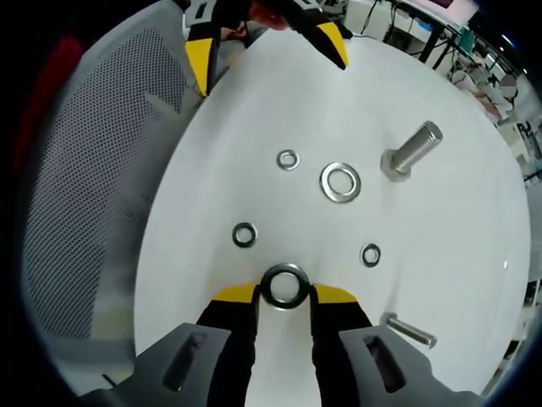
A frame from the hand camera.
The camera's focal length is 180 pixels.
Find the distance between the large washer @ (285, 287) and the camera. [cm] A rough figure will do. roughly 12 cm
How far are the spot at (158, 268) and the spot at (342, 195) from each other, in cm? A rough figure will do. roughly 17 cm
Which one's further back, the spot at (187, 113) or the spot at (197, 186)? the spot at (187, 113)
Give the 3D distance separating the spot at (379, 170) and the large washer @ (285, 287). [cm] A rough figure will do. roughly 13 cm
